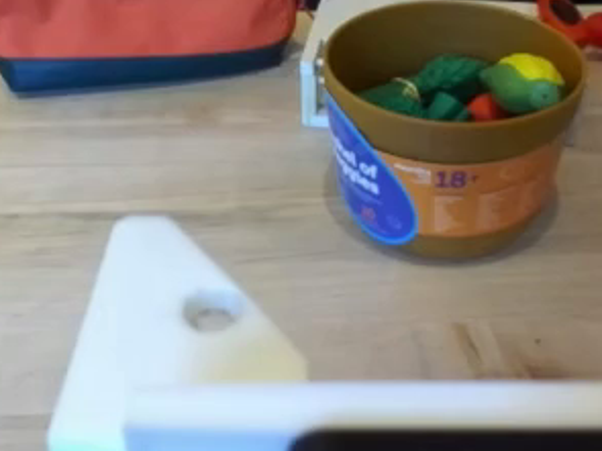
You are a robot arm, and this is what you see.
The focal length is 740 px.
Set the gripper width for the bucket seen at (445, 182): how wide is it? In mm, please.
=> Approx. 118mm.
